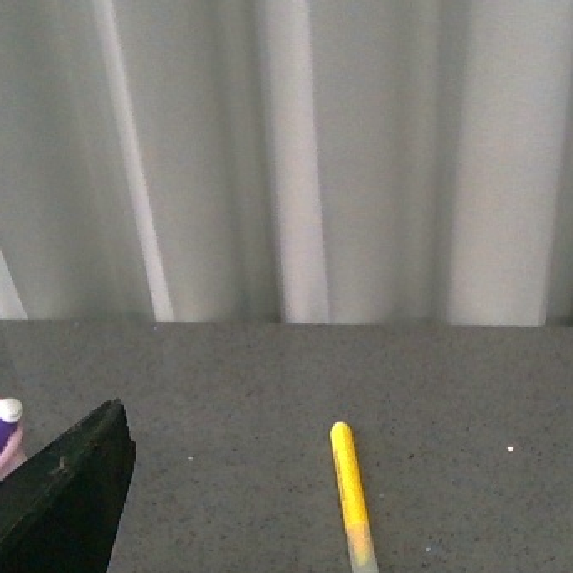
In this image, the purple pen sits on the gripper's left.
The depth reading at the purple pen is 36.2 cm.
